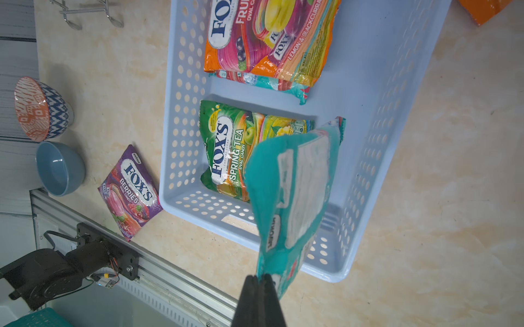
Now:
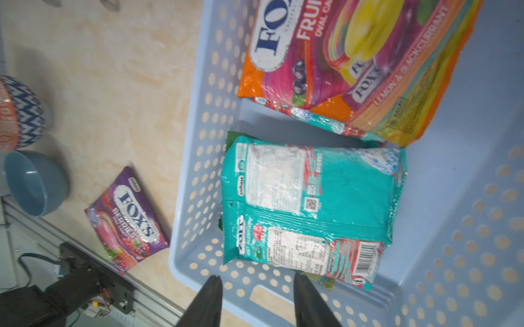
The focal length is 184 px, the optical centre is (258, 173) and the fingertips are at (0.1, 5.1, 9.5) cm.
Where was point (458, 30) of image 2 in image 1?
[333, 4]
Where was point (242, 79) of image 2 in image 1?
[205, 57]
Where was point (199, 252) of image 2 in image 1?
[184, 196]
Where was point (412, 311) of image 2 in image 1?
[347, 223]
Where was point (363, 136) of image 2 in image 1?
[291, 87]
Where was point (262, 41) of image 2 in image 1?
[215, 28]
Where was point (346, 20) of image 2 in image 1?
[264, 7]
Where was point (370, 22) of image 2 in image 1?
[278, 6]
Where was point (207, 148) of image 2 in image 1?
[182, 119]
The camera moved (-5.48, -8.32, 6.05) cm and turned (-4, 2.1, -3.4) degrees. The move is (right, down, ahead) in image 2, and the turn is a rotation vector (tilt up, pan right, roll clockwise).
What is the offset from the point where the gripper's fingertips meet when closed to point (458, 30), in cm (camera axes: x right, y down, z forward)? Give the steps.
Match in image 1: (333, 4)
Lens distortion: small
Corrected for the turn = (333, 4) rotated by (4, -2.1, 3.4) degrees = (341, -13)
Parallax in x = 341 - 458 = -117 px
Pixels from centre = 341 - 258 = 83 px
Depth = (focal length · move right - pixels from centre · move ahead) / parallax = (184 · (-5.48) - 83 · 6.05) / (-117) = (-1008.32 - 502.15) / (-117) = -1510.47 / (-117) = 12.9 cm
Right of the camera ≈ 14.0 cm
Down from the camera ≈ -9.5 cm
Offset = (right, down, depth) - fingertips = (14.0, -9.5, 12.9) - (0.1, 5.1, 9.5) = (13.9, -14.6, 3.4) cm
If I closed now, would that point be between the fingertips? no
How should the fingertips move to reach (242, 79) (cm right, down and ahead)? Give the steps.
Match in image 1: (205, 57)
Lens distortion: small, but non-square pixels can throw off triangulation
Estimated depth ≈ 16.9 cm
Right of the camera ≈ -1.5 cm
Down from the camera ≈ -8.1 cm
Offset = (right, down, depth) - fingertips = (-1.5, -8.1, 16.9) - (0.1, 5.1, 9.5) = (-1.6, -13.2, 7.4) cm
If I closed now, would that point be between the fingertips? no
